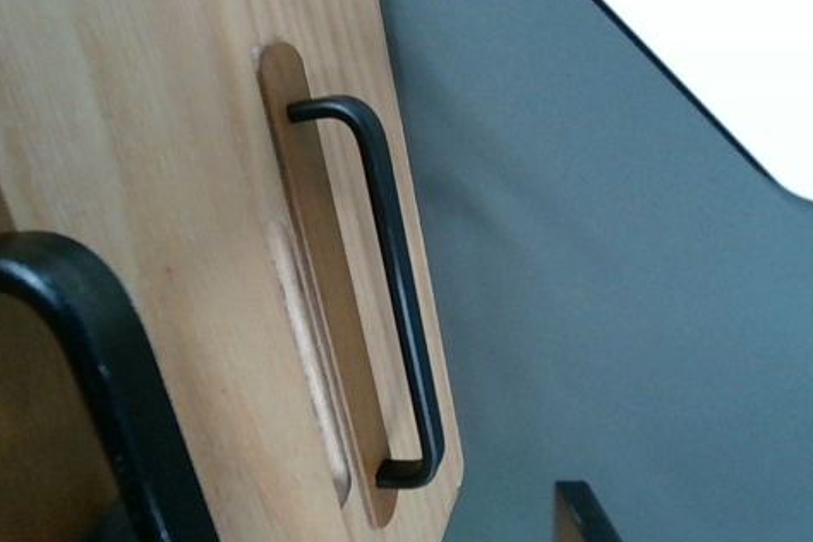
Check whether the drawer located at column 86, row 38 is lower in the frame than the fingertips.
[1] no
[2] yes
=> 1
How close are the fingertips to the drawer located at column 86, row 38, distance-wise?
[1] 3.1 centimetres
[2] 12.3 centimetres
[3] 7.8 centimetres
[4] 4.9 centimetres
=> 2
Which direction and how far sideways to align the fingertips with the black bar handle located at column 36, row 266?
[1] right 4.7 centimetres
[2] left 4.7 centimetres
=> 2
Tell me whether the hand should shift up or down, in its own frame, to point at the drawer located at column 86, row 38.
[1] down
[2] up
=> 2
